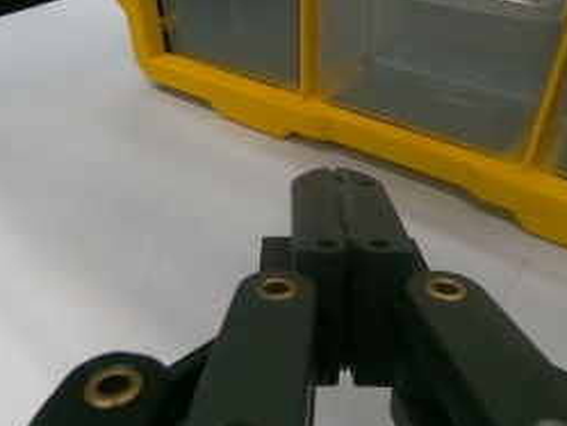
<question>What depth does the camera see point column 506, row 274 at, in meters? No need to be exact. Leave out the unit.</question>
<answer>0.21</answer>
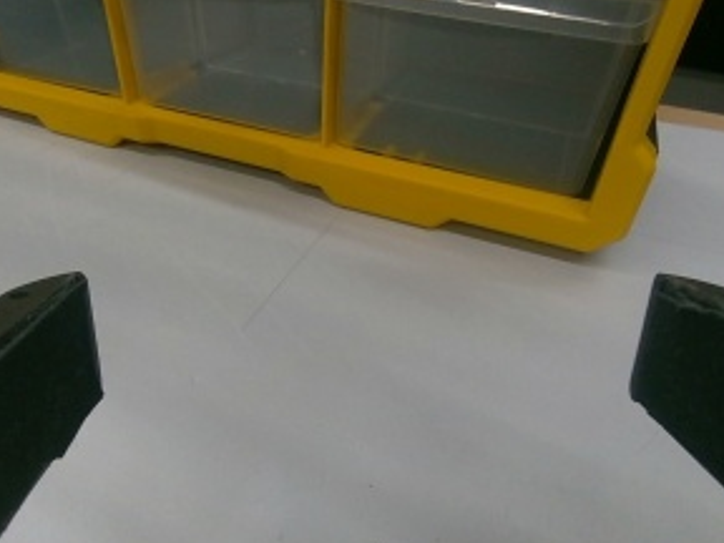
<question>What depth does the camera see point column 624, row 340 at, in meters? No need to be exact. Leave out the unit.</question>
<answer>0.22</answer>
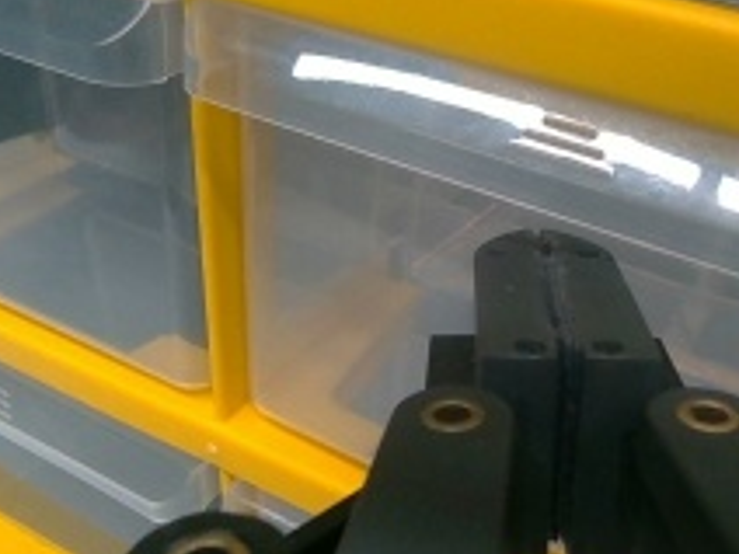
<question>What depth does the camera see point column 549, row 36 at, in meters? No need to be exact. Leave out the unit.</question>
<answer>0.08</answer>
